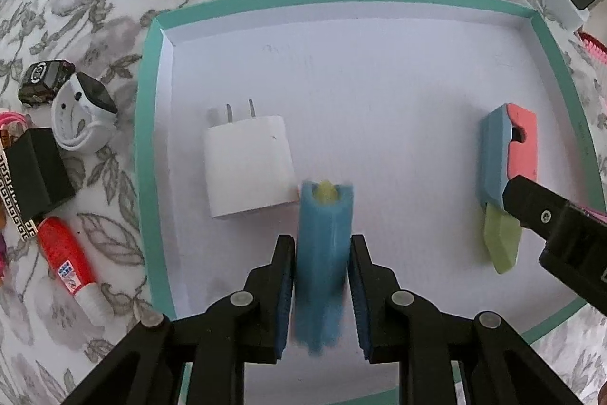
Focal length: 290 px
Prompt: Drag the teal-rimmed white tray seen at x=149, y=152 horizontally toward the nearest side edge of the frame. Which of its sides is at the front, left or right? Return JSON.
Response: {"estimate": "left"}

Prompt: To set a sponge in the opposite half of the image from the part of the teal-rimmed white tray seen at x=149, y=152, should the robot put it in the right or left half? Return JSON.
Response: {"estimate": "right"}

